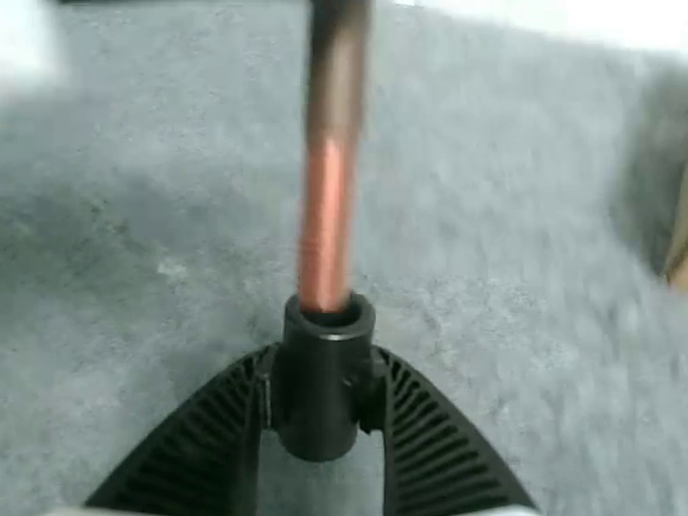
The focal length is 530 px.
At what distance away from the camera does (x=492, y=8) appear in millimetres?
390

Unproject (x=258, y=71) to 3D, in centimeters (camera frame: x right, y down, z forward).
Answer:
(-5.4, -11.7, 33.9)

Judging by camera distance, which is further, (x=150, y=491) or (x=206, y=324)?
(x=206, y=324)

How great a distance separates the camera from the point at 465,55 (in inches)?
13.69

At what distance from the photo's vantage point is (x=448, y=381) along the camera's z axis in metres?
0.19

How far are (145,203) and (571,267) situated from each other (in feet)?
0.65

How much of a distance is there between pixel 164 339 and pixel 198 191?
0.09 meters

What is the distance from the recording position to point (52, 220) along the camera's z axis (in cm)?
25.1

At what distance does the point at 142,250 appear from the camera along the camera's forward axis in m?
0.24

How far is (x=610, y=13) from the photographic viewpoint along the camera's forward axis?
1.170 ft

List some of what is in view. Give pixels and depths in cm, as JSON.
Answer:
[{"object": "sleeve", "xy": [324, 402], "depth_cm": 11.2}]

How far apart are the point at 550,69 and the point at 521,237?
15.3cm

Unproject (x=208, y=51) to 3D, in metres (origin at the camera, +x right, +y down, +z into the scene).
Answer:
(-0.090, -0.136, 0.356)

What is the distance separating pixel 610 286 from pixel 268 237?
147mm

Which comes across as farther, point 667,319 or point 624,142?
point 624,142

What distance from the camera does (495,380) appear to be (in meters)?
0.19

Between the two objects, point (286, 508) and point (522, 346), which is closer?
point (286, 508)

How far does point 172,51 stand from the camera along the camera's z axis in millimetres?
356
